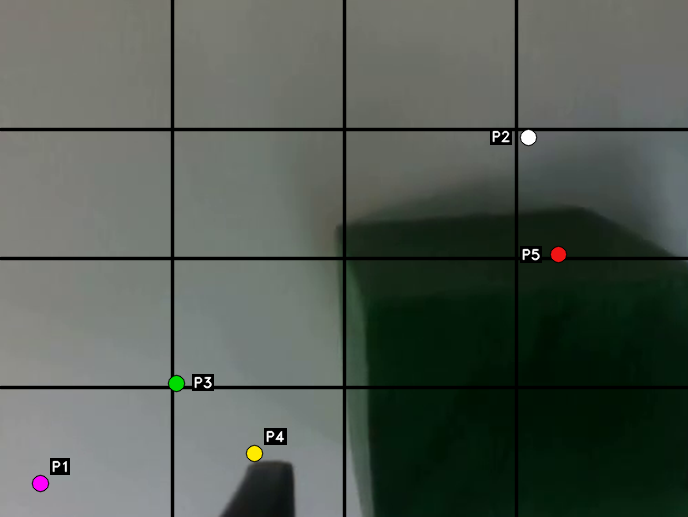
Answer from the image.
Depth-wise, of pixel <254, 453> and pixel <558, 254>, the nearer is pixel <558, 254>.
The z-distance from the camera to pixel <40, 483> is 17.1cm.
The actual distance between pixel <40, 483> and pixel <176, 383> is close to 3.6cm.
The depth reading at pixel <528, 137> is 16.4cm.
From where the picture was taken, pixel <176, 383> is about 16.9cm away.
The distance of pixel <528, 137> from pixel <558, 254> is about 3.6cm.
